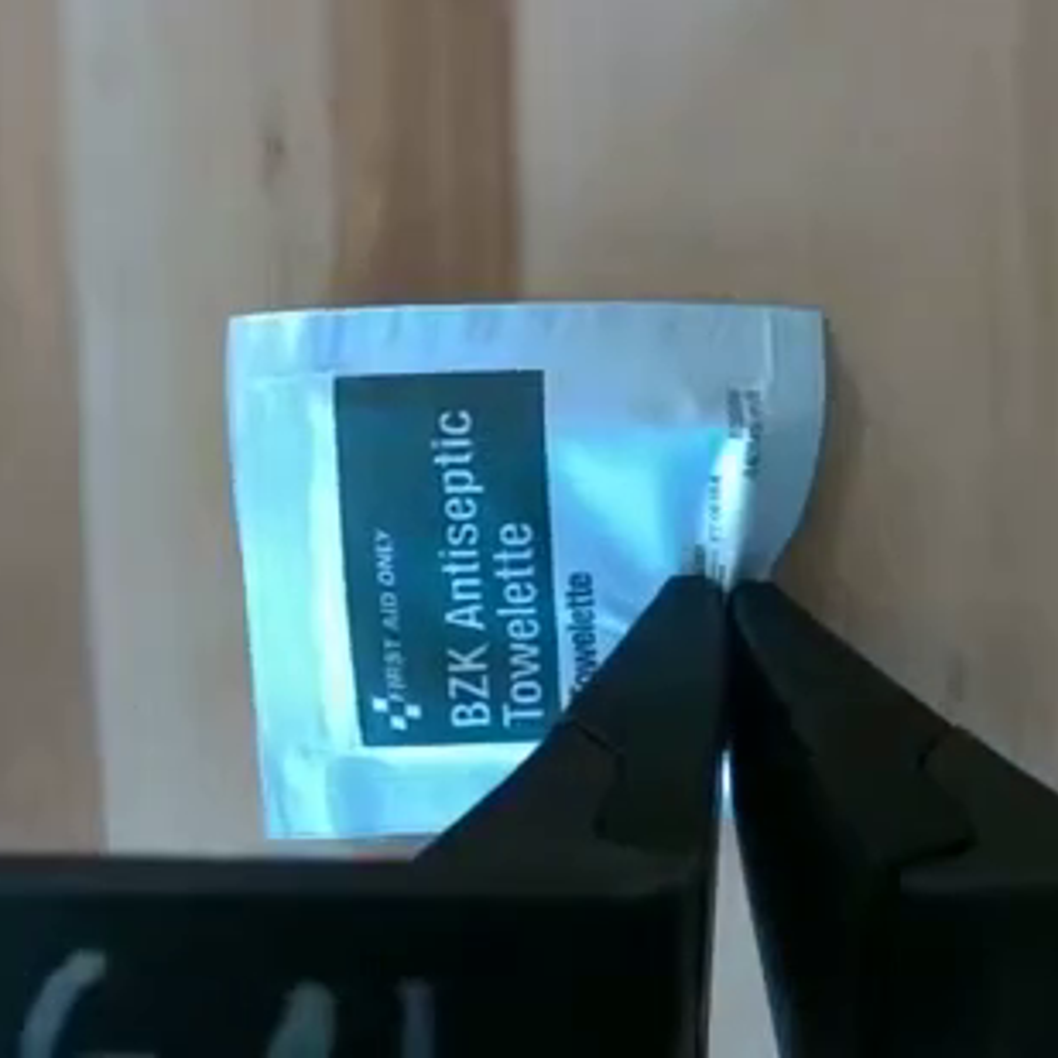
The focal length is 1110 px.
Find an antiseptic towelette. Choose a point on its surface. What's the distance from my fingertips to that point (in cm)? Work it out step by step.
Where the fingertips would meet: pixel (738, 645), depth: about 11.0 cm
Antiseptic towelette: pixel (508, 559), depth: about 9.8 cm
Forward = object depth - fingertip depth = 9.8 - 11.0 = -1.2 cm
Right of the fingertips: about -2.1 cm
Down from the fingertips: about -0.9 cm
Distance = sqrt(forward^2 + right^2 + down^2) = sqrt((-1.2)^2 + (-2.1)^2 + (-0.9)^2) = 2.6 cm
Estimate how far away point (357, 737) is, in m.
0.099
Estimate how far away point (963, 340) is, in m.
0.099
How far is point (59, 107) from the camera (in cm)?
9.8
